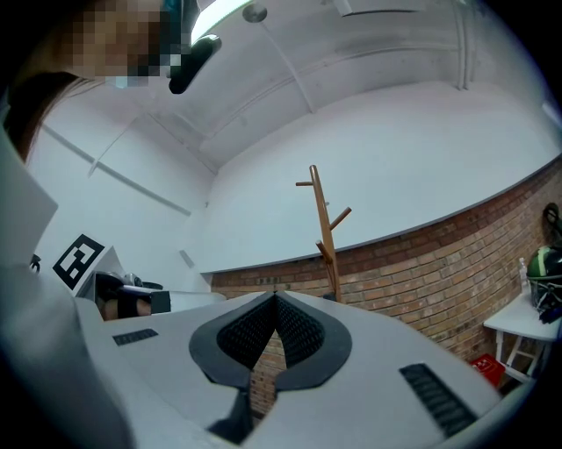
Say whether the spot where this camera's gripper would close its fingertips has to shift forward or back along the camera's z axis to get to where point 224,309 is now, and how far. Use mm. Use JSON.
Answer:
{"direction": "back", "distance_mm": 34}

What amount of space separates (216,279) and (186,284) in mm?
349

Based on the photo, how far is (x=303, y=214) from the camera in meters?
0.939

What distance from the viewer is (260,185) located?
1.326 m

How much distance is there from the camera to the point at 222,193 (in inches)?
66.89

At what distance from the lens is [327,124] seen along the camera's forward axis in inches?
46.26

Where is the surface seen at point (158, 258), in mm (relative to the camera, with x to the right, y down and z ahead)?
(-1254, 355, 1055)

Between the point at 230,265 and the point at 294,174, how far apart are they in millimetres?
1001

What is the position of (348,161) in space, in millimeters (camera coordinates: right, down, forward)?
(518, -476, 899)

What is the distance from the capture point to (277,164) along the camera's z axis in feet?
4.317

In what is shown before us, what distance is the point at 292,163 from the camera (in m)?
1.208

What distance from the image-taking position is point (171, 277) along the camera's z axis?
110.7cm

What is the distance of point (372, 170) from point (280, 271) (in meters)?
1.003

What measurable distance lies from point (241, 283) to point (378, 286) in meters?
1.089

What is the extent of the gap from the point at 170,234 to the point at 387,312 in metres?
2.010

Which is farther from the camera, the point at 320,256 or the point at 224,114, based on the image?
the point at 224,114

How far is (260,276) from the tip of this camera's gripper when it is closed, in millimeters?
1058

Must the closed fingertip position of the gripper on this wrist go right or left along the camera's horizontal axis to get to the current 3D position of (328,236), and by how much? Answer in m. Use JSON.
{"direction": "right", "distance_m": 0.170}

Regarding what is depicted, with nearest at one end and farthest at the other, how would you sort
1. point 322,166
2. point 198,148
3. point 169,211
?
point 322,166 → point 169,211 → point 198,148

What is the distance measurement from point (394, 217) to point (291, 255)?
671 mm

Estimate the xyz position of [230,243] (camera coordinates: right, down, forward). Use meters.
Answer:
(-0.483, 0.189, 1.227)

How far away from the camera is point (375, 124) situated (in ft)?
2.889

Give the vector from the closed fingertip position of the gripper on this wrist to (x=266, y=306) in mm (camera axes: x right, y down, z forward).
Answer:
(-4, 11, -15)

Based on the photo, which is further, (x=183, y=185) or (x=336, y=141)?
(x=183, y=185)

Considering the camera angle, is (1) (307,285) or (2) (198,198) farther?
(2) (198,198)

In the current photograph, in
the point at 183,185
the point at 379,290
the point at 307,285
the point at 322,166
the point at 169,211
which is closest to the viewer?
the point at 379,290

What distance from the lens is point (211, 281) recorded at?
4.588 feet
